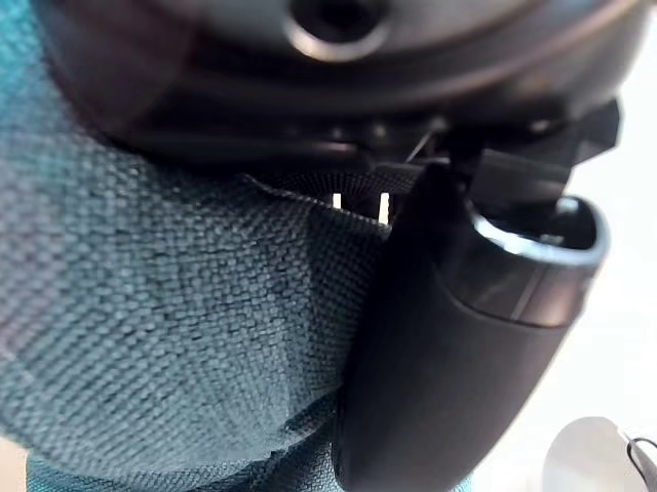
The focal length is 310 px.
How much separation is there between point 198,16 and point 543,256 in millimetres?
54

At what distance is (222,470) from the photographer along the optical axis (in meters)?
0.082

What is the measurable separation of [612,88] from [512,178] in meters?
0.019

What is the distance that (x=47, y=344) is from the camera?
4.6 centimetres

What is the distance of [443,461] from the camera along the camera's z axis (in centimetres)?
6.3

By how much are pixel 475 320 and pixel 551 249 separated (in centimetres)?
1.5

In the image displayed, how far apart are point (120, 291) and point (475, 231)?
56mm

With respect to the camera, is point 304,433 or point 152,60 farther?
point 304,433

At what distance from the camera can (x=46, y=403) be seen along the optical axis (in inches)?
1.90

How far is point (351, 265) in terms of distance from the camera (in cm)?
6.3

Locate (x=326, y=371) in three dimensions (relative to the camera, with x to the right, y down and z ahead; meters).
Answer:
(-0.003, 0.024, 0.066)

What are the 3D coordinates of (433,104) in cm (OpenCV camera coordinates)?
(1.4, -2.3, 4.5)

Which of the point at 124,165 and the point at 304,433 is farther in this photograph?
the point at 304,433

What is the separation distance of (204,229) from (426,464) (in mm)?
65

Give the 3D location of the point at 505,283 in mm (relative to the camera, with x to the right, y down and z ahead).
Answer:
(25, 3, 46)

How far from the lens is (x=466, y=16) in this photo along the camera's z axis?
0.036 m

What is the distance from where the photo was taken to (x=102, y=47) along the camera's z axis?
4.0 centimetres

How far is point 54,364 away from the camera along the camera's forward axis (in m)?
0.047

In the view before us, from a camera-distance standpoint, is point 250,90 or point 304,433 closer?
point 250,90

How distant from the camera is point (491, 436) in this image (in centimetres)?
5.8
